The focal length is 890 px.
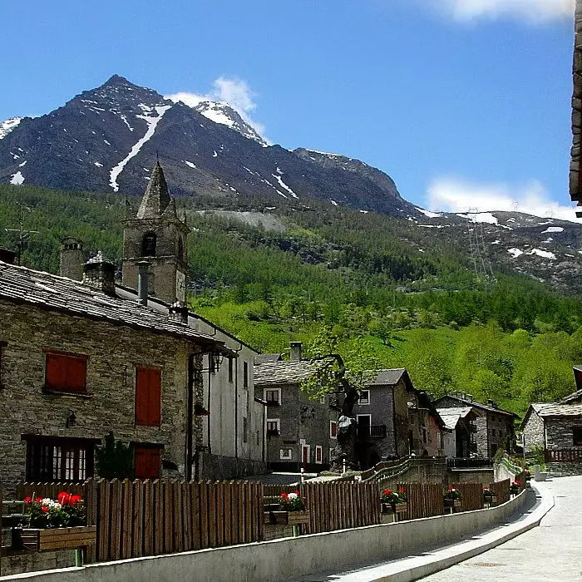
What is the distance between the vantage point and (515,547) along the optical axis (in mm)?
20578

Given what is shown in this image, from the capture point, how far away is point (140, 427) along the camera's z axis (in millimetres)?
28609

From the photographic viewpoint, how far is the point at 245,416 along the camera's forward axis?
175 feet

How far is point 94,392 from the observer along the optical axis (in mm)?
27062

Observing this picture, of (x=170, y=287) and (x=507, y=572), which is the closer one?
(x=507, y=572)

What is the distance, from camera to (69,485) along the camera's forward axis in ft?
45.7

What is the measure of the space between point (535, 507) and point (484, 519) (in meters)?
10.3

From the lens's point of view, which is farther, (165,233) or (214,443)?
(165,233)

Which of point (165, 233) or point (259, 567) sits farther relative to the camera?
point (165, 233)

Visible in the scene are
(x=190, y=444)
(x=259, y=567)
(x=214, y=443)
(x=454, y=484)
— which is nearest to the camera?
(x=259, y=567)

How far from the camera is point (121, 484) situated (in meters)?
10.4

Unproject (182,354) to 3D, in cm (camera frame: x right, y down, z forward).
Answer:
(-374, 219, 3080)

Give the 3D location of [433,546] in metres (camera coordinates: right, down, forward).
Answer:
(3.11, 5.58, 19.48)

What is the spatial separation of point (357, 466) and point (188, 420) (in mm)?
35534

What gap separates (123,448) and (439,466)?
128 feet

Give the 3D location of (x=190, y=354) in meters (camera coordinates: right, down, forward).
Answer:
(-3.50, 2.22, 31.22)

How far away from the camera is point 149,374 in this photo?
2903cm

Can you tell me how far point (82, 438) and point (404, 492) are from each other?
436 inches

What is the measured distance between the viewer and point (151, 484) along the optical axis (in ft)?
35.9

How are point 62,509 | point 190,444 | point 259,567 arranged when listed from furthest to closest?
1. point 190,444
2. point 259,567
3. point 62,509

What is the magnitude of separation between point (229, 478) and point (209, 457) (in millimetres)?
2855

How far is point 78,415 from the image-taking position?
26.4 meters

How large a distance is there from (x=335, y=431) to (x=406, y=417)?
11330mm
